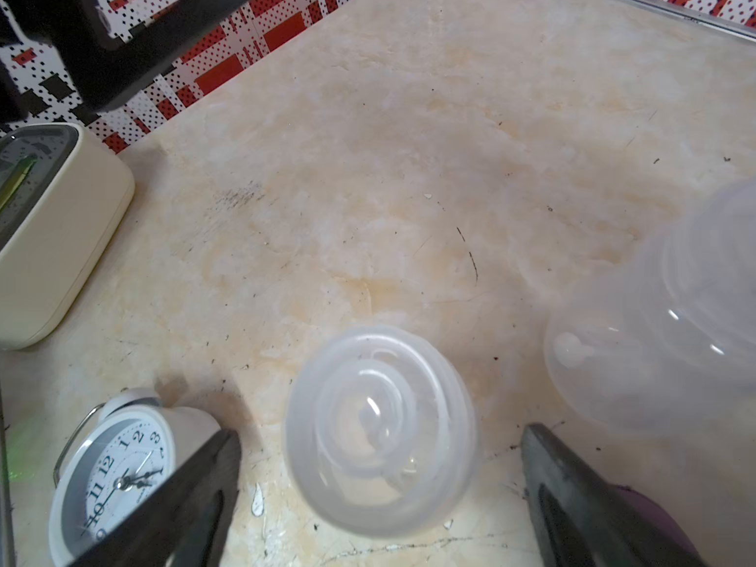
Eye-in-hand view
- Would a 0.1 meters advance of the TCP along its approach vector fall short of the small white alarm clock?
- no
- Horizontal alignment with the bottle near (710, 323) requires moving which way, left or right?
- right
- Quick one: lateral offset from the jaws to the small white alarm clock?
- left by 0.14 meters
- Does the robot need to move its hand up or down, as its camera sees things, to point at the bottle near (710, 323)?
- up
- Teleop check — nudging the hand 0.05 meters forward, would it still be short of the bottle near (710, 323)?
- no
